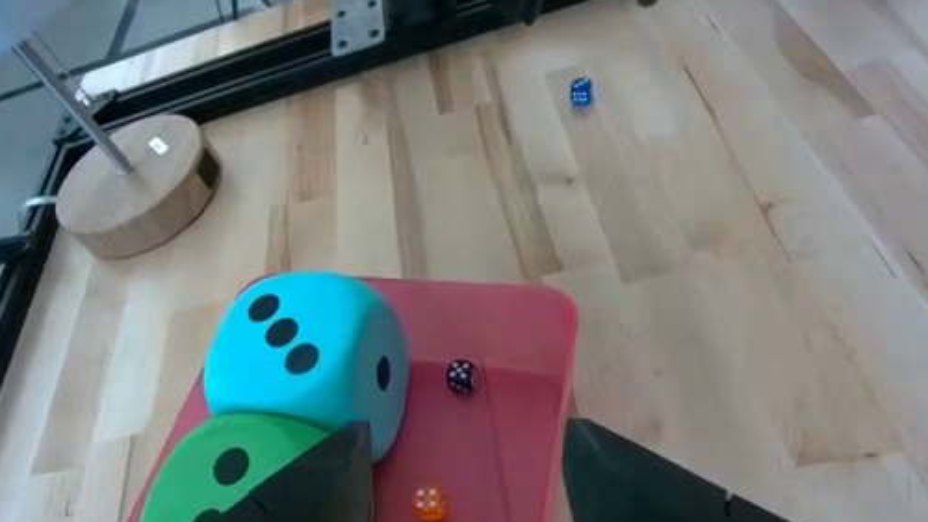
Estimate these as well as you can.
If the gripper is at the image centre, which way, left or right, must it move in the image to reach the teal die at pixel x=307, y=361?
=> left
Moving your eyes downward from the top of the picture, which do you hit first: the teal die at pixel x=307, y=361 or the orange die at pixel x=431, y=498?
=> the teal die
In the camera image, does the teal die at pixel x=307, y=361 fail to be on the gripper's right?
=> yes
